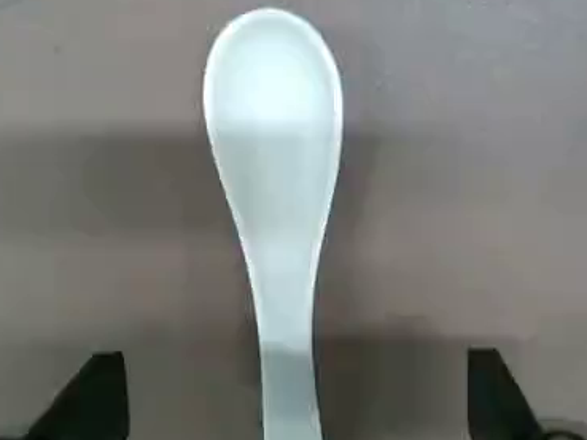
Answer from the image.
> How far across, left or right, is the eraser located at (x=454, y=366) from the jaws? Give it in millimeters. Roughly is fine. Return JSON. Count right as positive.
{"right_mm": null}
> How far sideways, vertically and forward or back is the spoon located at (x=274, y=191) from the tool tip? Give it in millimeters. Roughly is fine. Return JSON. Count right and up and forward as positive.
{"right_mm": -8, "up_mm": 41, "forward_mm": 13}
